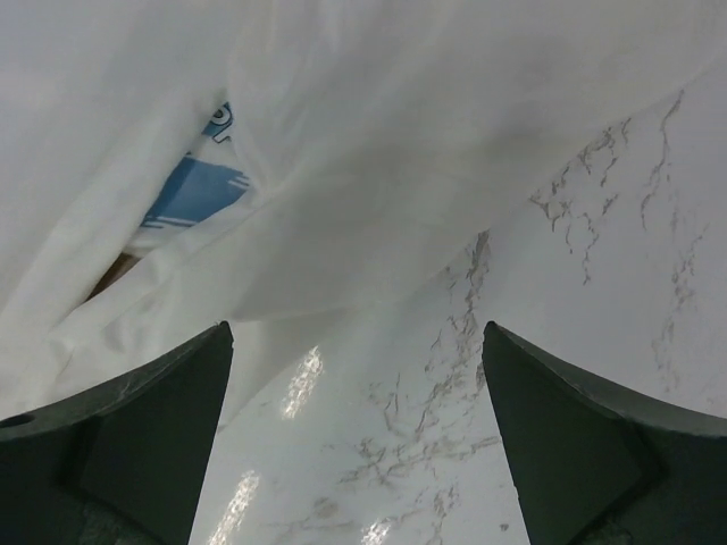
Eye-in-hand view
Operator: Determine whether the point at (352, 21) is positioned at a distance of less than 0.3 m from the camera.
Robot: yes
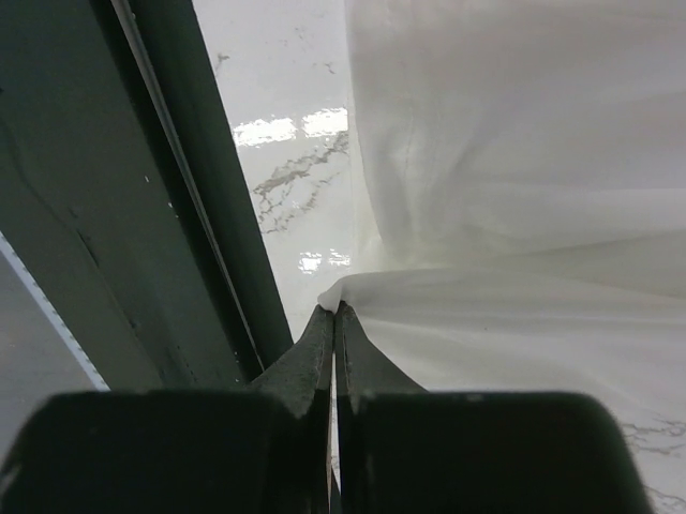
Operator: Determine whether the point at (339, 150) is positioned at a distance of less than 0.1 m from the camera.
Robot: no
